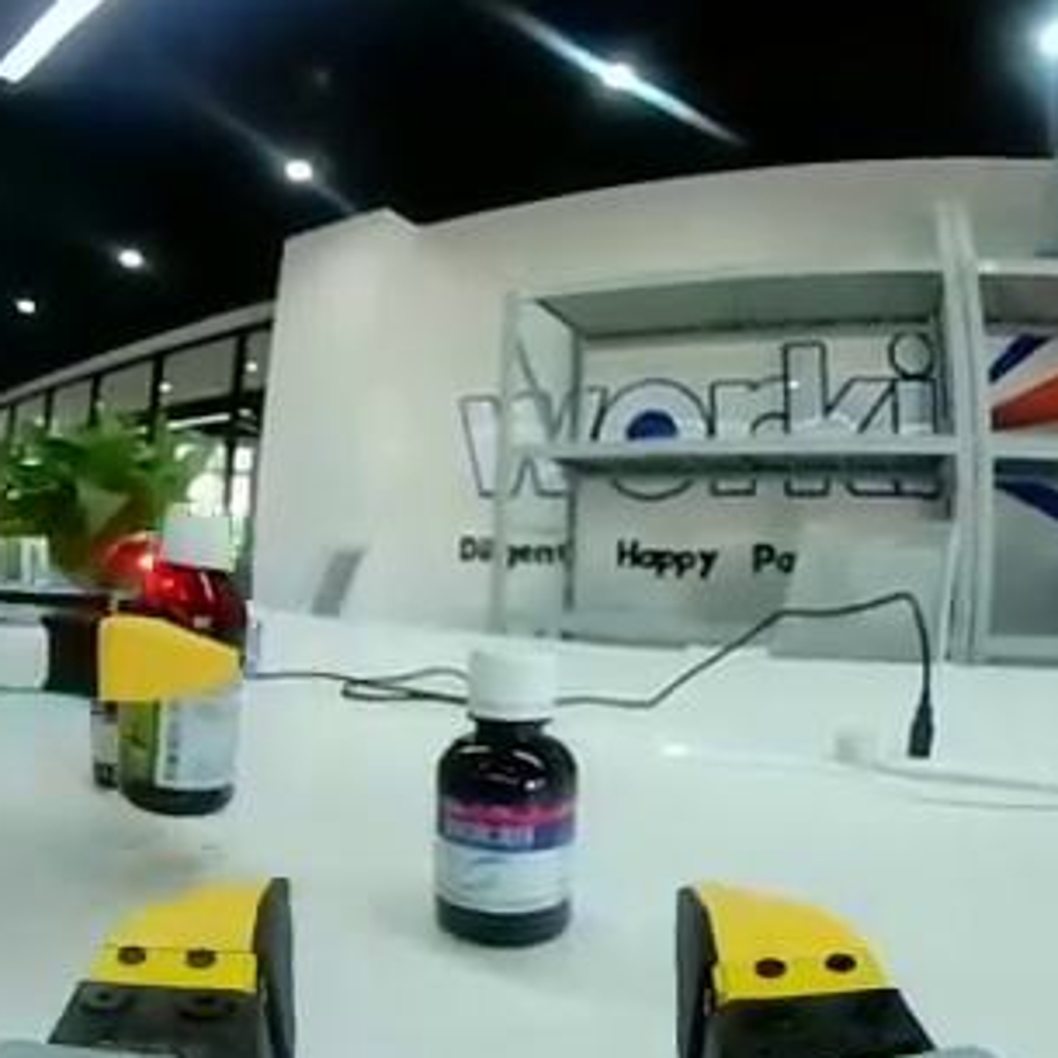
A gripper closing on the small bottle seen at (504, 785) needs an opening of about 1.7 in.
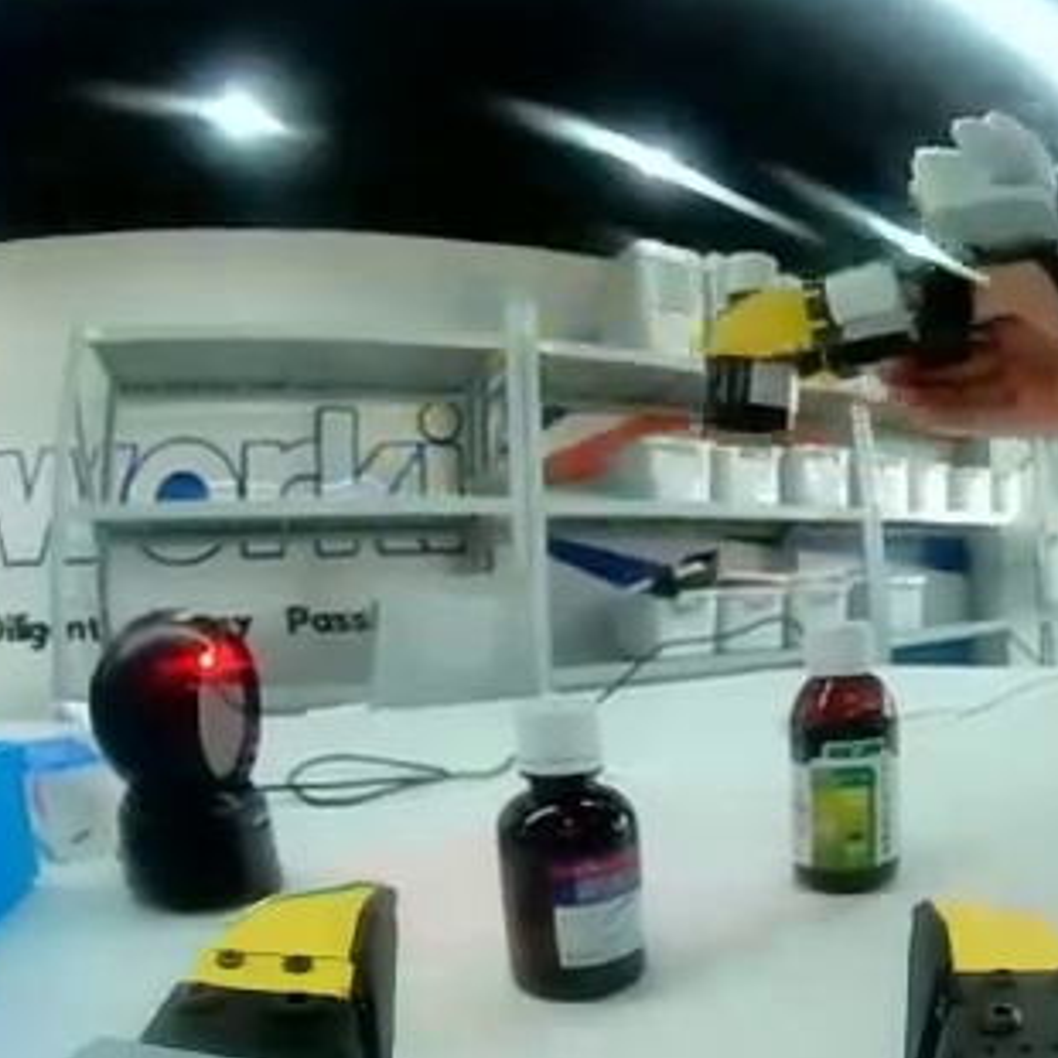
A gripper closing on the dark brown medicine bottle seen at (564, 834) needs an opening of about 1.7 in.
